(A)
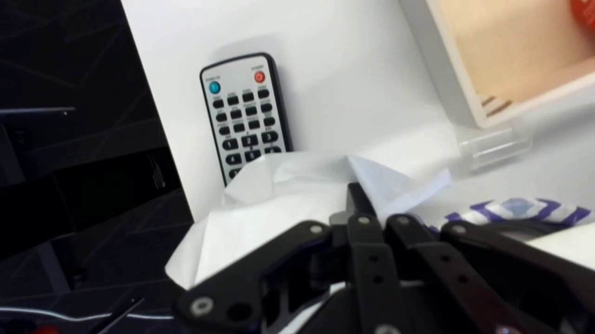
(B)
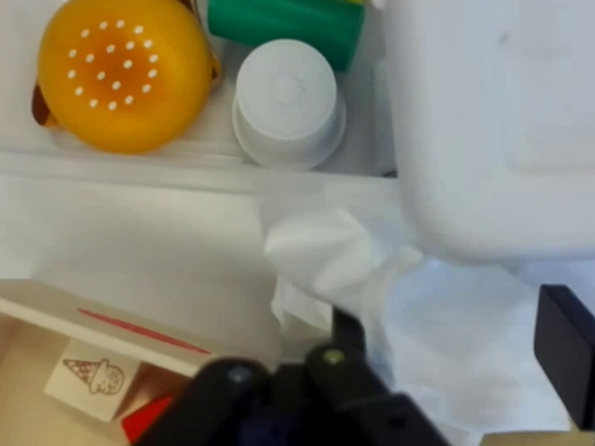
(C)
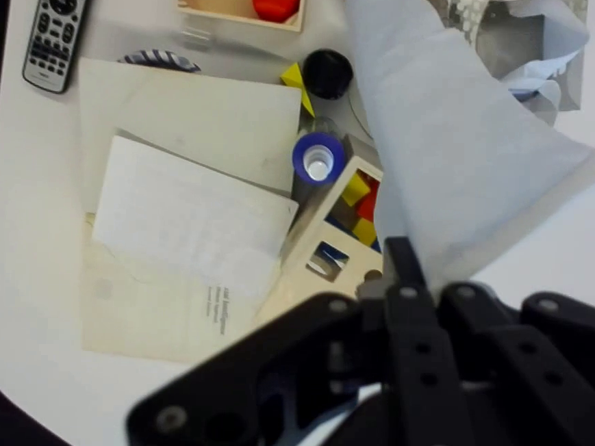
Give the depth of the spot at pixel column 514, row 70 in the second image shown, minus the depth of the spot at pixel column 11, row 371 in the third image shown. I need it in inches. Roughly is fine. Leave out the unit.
-23

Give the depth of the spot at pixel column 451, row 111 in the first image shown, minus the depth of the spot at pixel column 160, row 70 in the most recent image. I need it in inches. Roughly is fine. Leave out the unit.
-13

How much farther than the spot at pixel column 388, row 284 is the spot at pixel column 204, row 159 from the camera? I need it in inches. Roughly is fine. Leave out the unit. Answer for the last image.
16

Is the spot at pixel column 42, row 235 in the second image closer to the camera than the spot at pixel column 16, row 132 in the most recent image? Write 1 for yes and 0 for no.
1

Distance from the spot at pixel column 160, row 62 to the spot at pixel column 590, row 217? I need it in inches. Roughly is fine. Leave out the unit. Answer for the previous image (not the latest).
7

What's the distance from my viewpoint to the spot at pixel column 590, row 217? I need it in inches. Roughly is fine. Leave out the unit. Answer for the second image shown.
6

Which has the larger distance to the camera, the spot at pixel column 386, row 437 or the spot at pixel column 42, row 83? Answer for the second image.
spot at pixel column 42, row 83

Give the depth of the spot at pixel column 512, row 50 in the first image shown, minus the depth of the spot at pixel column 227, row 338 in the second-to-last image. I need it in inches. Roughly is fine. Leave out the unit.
-3

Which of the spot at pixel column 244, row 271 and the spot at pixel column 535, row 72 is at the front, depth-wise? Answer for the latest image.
spot at pixel column 535, row 72

